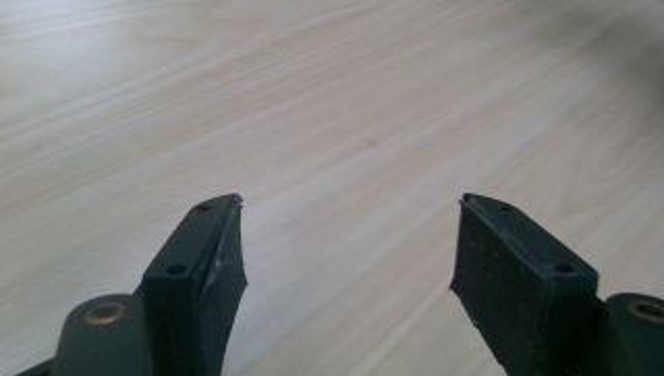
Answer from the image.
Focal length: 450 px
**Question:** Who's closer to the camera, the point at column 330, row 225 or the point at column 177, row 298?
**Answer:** The closer one is the point at column 177, row 298.

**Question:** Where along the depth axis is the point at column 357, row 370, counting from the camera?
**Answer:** 15.1 cm from the camera.

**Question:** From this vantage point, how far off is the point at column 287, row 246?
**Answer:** Somewhere near 16.9 cm.

